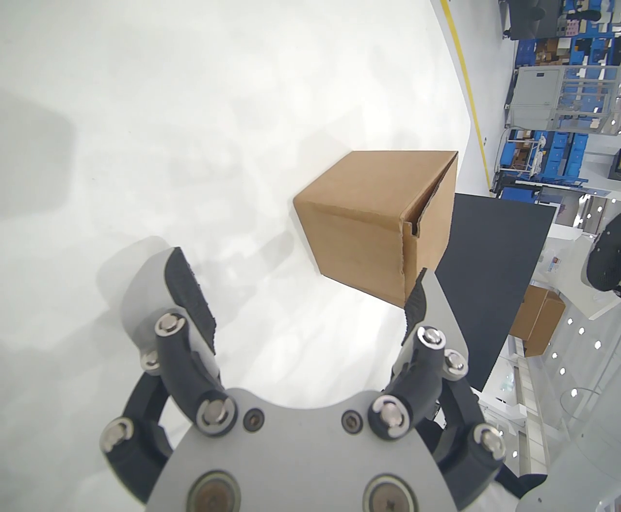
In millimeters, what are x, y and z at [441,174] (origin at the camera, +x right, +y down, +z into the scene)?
(78, -48, 128)

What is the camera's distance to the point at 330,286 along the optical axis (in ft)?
0.77

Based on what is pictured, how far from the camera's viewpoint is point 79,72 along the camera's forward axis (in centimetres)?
7.2

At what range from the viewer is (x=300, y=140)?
0.15 metres

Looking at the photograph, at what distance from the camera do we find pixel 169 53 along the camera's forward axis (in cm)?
9.0

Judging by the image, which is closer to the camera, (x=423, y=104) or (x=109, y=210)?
(x=109, y=210)

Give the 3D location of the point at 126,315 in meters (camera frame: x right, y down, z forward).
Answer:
(-0.065, 0.021, 0.083)

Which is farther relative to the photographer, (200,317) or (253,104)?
(253,104)

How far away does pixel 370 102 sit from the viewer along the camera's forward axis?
0.20 m

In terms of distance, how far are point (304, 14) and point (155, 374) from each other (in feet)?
0.65

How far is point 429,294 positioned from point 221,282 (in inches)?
4.38

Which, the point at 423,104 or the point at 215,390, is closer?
the point at 215,390

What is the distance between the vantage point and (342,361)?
31.0cm

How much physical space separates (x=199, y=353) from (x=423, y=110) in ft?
1.11

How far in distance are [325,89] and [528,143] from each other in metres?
7.58

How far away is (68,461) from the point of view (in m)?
0.10

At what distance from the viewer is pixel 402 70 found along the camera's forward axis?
21.6cm

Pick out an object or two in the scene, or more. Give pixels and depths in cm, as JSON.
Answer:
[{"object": "carton", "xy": [383, 228], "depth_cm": 11.8}, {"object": "brown box", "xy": [538, 321], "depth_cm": 80.6}, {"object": "black panel", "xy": [495, 270], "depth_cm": 84.6}]
